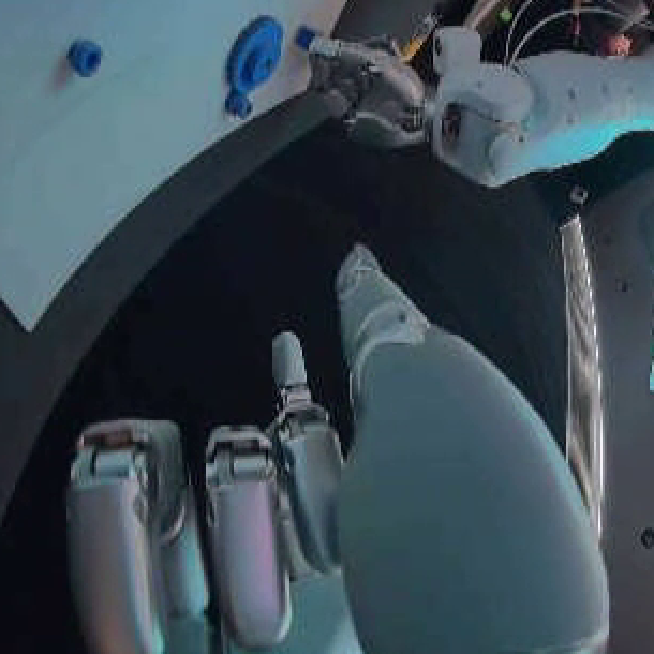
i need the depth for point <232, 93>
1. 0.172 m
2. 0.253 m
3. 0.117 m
2
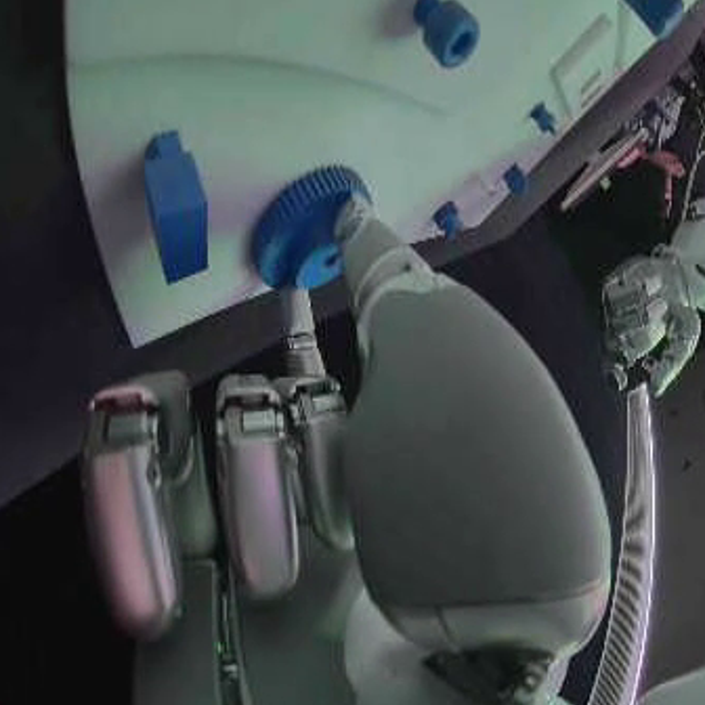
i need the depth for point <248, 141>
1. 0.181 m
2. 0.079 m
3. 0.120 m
2
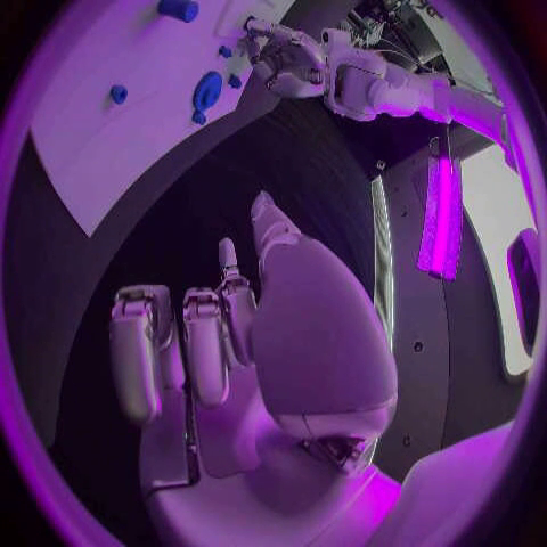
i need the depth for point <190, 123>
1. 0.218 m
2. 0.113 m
1
